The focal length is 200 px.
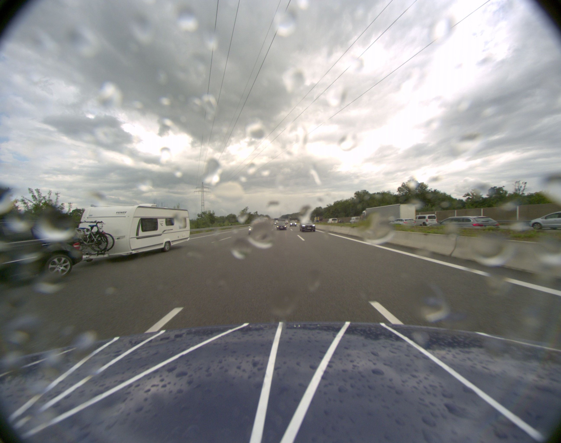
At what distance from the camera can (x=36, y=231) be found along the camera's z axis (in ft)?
18.3

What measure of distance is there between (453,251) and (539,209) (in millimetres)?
33288

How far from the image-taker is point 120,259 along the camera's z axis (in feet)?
31.9

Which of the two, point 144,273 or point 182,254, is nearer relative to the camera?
point 144,273

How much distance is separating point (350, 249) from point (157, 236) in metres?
10.2

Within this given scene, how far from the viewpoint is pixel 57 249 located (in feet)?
19.2

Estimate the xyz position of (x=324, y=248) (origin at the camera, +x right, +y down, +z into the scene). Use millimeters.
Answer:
(2539, 1434, 11551)

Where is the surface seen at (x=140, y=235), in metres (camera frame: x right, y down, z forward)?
(-6.47, 0.55, 9.02)

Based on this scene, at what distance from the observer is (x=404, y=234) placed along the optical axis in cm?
1076

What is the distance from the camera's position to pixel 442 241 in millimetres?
8151

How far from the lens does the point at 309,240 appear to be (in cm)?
1627

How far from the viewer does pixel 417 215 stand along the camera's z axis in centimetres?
3218

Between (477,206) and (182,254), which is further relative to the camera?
(477,206)

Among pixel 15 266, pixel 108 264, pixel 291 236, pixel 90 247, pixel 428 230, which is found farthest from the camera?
pixel 291 236

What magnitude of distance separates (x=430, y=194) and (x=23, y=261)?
74.0 meters

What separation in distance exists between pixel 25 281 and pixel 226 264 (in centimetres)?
529

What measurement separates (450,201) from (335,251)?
63.4 m

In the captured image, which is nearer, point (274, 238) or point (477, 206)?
point (274, 238)

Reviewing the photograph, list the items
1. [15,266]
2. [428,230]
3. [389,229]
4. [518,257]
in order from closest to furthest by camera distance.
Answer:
[15,266]
[518,257]
[428,230]
[389,229]

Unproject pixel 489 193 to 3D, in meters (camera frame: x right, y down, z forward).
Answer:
(40.79, -5.98, 38.57)

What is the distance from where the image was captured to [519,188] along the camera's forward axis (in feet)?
111

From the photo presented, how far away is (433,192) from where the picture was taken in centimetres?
5836

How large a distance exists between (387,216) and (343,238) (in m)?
25.6
